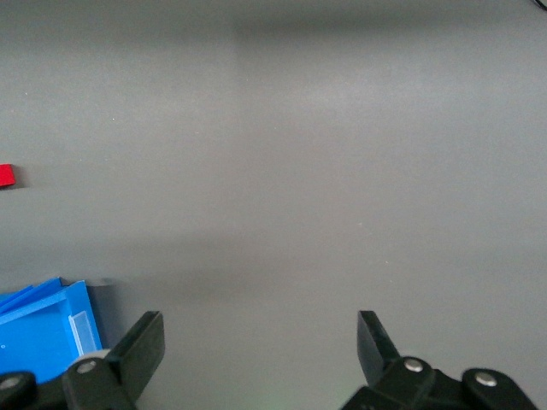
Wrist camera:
How far is point <104, 384> from where the picture was taken in centimetres?
9cm

What is the distance between the camera and point <95, 155> in centimetres?
56cm

If I'm looking through this camera, how far away is point <273, 355> in centimetres?
63cm

